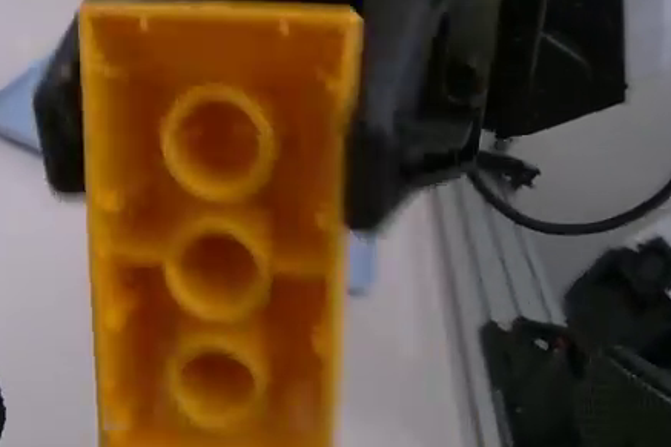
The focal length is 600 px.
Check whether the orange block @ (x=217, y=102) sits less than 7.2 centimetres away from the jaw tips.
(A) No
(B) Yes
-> (B) Yes
